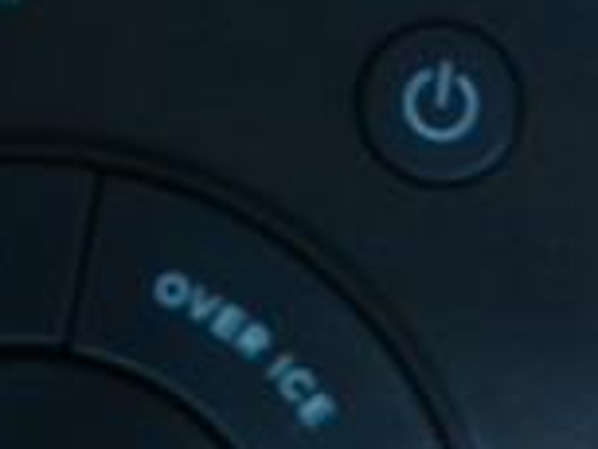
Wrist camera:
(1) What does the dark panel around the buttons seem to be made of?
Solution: It seems to be made of dark plastic.
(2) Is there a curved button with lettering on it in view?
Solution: Yes, there is.
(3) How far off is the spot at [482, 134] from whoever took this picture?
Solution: About 9 cm
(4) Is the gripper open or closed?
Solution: Can't tell; no gripper is in view.
